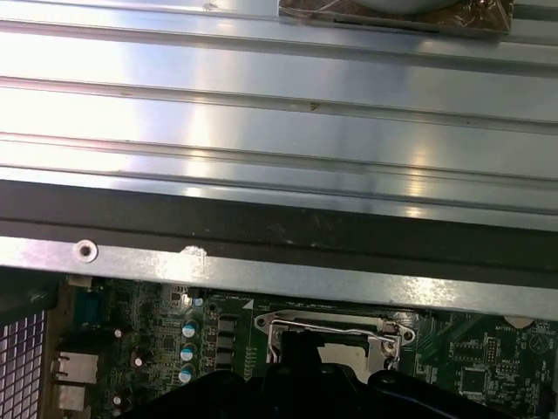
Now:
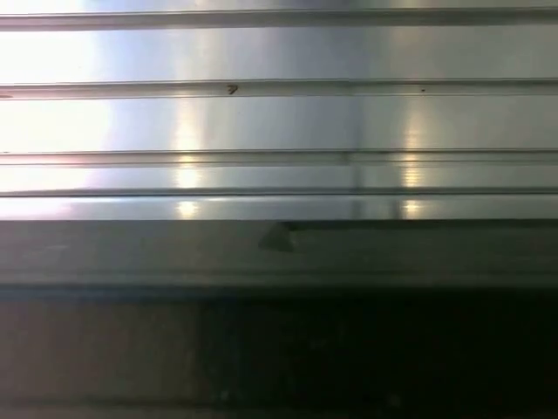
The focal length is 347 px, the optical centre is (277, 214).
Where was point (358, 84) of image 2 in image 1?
[417, 112]
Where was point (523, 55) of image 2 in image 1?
[553, 103]
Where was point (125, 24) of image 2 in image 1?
[233, 46]
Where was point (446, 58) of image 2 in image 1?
[491, 100]
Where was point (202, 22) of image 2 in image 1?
[296, 50]
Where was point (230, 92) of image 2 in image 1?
[312, 108]
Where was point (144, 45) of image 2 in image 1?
[247, 64]
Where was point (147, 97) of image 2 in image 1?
[243, 106]
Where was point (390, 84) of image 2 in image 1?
[442, 115]
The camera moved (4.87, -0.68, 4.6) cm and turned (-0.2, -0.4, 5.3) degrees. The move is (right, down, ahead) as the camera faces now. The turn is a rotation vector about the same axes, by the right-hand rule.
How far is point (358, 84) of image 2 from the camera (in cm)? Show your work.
Same point in image 1: (417, 112)
Lens distortion: small
With the camera's turn undone = (417, 112) rotated by (0.2, 0.4, -5.3) degrees = (410, 98)
Shift in x = 410 - 358 = 52 px
Pixels from centre = 410 - 277 = 133 px
Depth = (focal length * move right - pixels from centre * move ahead) / shift = (347 * 4.87 - 133 * 4.6) / 52 = (1689.89 - 611.8) / 52 = 1078.09 / 52 = 20.7 cm
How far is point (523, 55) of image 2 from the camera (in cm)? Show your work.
Same point in image 1: (553, 103)
Lens distortion: small
With the camera's turn undone = (553, 103) rotated by (0.2, 0.4, -5.3) degrees = (546, 76)
Shift in x = 546 - 523 = 23 px
Pixels from centre = 546 - 277 = 269 px
Depth = (focal length * move right - pixels from centre * move ahead) / shift = (347 * 4.87 - 269 * 4.6) / 23 = (1689.89 - 1237.4) / 23 = 452.49 / 23 = 19.7 cm
